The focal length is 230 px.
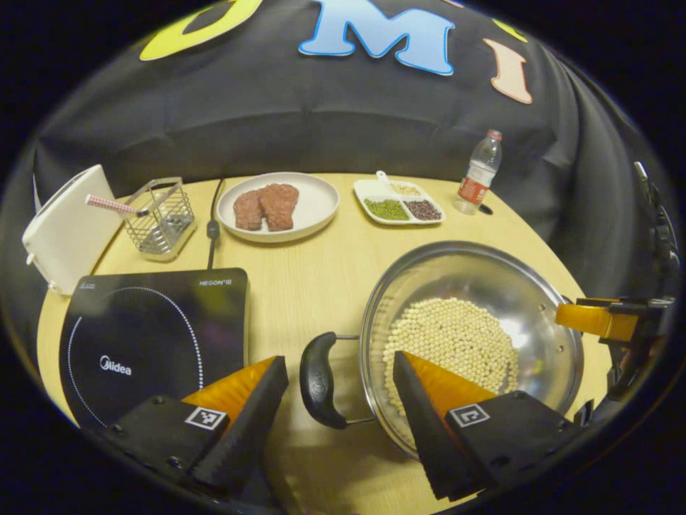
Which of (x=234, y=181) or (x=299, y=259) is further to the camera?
(x=234, y=181)

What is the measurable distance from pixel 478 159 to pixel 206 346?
1.925 feet

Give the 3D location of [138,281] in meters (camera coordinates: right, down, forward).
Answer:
(-0.236, 0.030, 0.185)

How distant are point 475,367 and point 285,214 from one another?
369mm

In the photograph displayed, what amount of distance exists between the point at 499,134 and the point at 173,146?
0.74 metres

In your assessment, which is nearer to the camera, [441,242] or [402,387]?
[402,387]

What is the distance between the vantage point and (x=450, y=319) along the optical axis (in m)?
0.25

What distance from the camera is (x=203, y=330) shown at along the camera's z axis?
165 mm

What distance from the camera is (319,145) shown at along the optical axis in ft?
1.53

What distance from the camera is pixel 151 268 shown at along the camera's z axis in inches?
10.61

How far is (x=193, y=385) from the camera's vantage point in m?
0.12

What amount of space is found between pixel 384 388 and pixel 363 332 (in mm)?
80

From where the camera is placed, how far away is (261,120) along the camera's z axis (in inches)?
15.27

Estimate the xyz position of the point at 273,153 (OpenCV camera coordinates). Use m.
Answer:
(-0.158, -0.274, 0.461)

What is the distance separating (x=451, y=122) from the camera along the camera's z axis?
44.3 cm

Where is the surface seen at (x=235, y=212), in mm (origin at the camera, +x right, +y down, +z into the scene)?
(-189, -91, 365)

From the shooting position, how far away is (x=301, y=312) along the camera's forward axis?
258 mm

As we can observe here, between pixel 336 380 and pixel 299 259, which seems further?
pixel 299 259

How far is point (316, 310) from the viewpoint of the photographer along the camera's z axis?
26.4cm

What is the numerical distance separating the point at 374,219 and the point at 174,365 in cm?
38.3

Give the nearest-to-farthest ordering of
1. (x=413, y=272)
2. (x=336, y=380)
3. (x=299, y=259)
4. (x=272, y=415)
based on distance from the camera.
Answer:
1. (x=272, y=415)
2. (x=336, y=380)
3. (x=413, y=272)
4. (x=299, y=259)

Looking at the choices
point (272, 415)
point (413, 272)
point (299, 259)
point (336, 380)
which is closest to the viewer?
point (272, 415)

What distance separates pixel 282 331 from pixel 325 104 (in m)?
0.49
